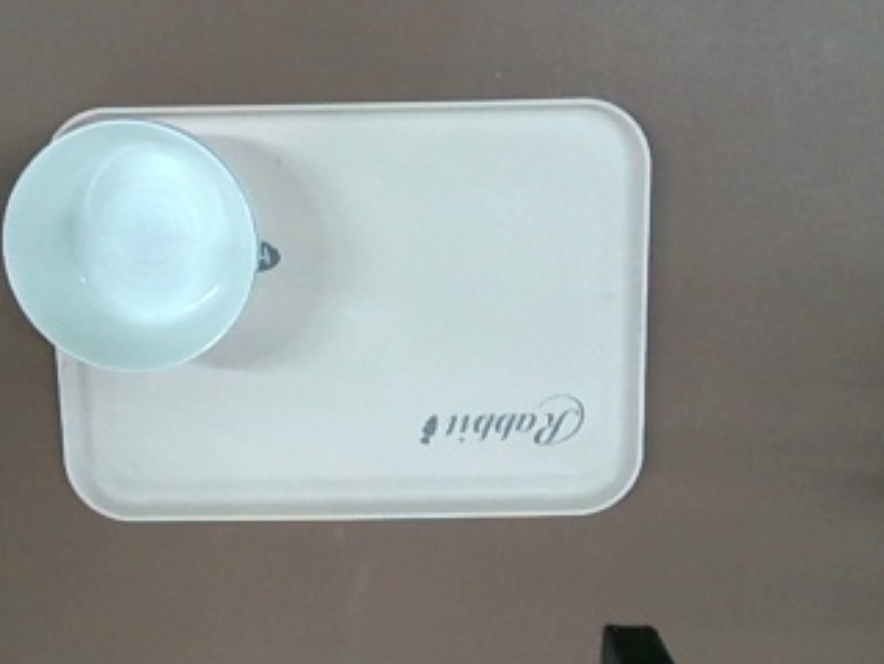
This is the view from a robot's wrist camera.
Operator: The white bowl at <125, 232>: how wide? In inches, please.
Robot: About 4.7 in, judging by the image.
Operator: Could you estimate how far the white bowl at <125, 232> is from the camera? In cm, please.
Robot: 53.5 cm or so.
